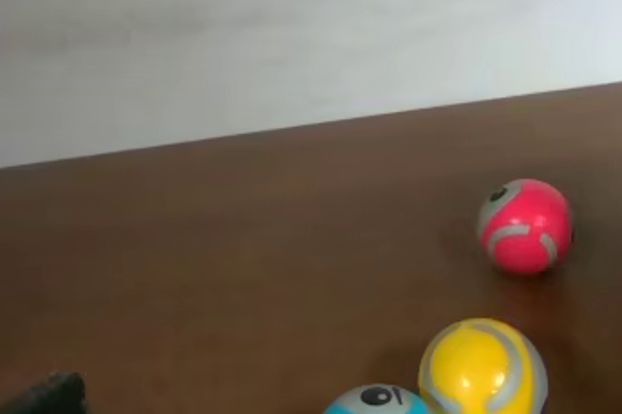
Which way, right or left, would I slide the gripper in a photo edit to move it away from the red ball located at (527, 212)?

Left.

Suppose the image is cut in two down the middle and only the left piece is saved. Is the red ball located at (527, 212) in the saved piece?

No.

